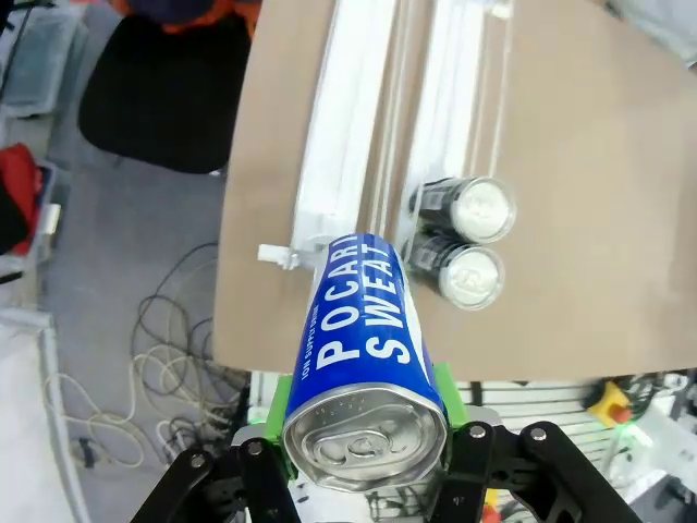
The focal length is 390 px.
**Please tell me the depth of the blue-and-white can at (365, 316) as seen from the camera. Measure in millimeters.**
131 millimeters

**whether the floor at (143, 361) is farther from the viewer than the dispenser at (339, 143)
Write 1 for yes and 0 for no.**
1

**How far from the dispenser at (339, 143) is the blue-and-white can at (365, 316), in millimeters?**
330 millimeters

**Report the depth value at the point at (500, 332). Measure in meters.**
0.503 meters

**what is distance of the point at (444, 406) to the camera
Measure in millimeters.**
110 millimeters

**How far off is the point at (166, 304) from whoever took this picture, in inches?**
50.9 inches

